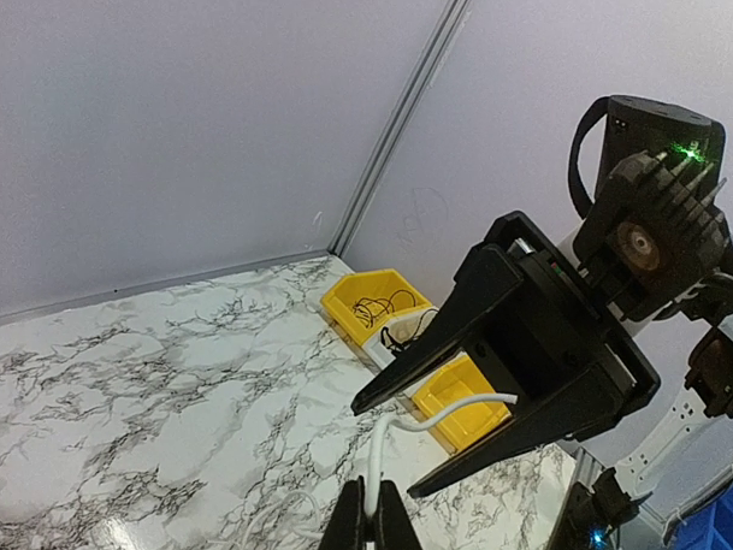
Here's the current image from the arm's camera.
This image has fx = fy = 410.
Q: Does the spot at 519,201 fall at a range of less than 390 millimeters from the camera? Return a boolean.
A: false
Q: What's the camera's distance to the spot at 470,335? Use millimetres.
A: 177 millimeters
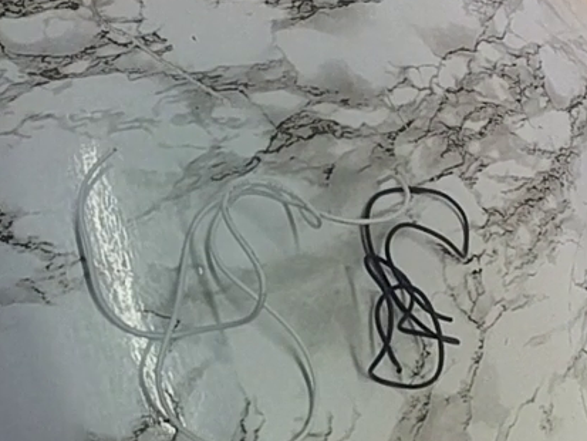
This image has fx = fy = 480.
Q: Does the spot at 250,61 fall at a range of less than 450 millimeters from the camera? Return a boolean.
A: true
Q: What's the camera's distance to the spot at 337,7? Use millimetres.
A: 221 millimeters
